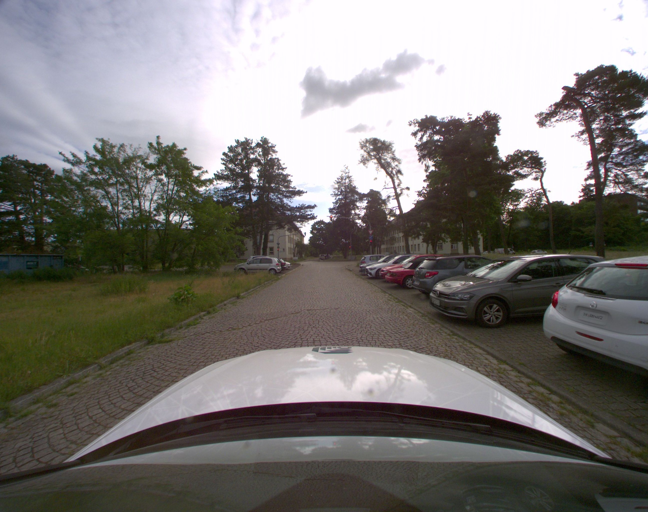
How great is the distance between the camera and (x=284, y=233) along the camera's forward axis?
68526mm

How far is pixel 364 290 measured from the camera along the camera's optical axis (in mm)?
10273

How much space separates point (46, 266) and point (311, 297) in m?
19.5

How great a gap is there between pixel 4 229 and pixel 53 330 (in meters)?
50.6

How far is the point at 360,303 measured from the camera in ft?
24.8

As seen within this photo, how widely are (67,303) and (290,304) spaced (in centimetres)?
792

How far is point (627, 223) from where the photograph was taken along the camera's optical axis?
78170 mm

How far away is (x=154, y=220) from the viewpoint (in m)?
16.4

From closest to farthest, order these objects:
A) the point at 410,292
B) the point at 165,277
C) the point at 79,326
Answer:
the point at 79,326, the point at 410,292, the point at 165,277

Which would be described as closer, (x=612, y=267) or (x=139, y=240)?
(x=612, y=267)

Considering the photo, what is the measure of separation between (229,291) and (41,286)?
10458 mm

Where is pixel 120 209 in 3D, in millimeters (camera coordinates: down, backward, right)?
(-3386, -18658, -16037)

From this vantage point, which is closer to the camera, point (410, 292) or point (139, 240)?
point (410, 292)

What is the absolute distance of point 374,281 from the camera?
13.7 m

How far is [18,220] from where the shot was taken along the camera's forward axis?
40250 mm

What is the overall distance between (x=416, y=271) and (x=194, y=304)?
7.36 meters

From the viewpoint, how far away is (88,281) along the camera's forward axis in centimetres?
1338

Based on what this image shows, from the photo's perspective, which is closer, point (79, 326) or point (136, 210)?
point (79, 326)

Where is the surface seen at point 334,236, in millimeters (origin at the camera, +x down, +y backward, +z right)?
(-4818, -65181, 1540)

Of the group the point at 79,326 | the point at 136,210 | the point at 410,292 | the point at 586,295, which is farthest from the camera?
the point at 136,210

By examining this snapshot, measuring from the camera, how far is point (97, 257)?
49.3ft

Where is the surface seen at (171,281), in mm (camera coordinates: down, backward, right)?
(1548, -14293, -9265)

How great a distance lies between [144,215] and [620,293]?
21297 mm
